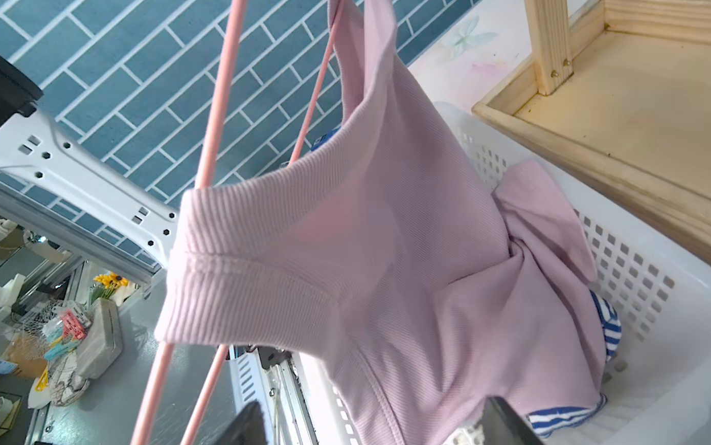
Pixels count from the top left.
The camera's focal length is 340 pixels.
In this image, the depth of the rack at (x=692, y=121) is roughly 348 mm.
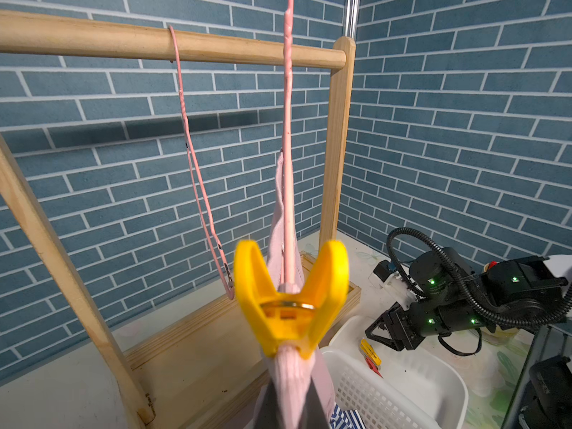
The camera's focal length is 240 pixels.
In this image, the depth of the spot at pixel (x=567, y=122) is roughly 505 mm.
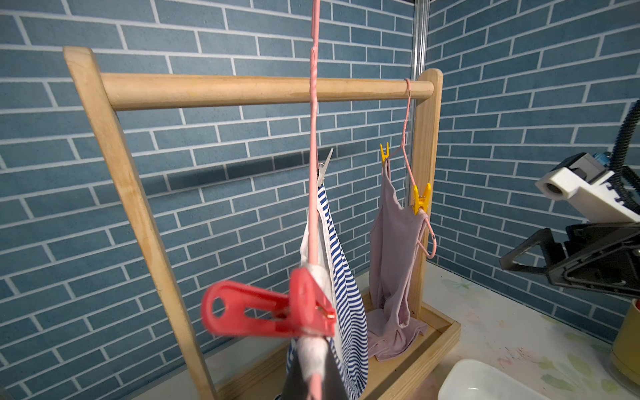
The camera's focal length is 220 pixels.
In this image, the depth of the spot at pixel (x=557, y=301) is roughly 630 mm.
